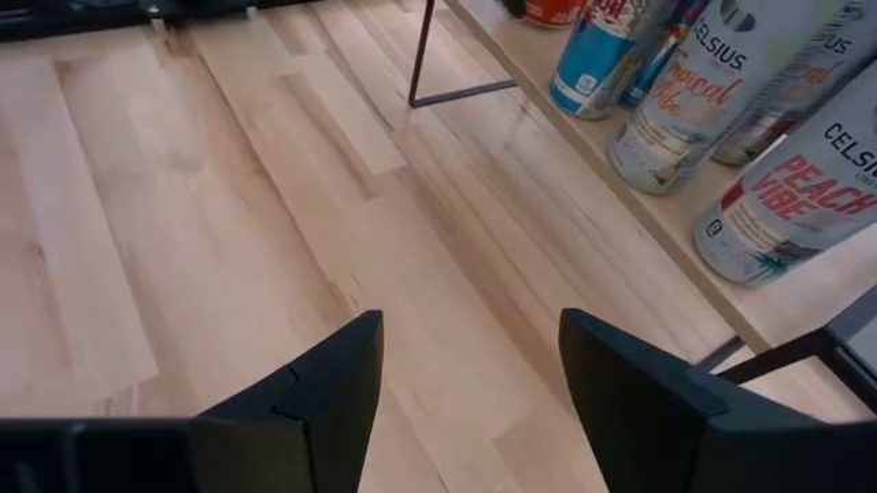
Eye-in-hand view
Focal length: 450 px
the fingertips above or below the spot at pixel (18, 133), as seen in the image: below
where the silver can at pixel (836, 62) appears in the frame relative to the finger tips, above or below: above
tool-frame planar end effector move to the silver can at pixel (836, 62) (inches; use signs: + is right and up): [8.1, 2.6]
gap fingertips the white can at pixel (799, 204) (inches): 8.3
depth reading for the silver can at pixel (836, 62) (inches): 9.4
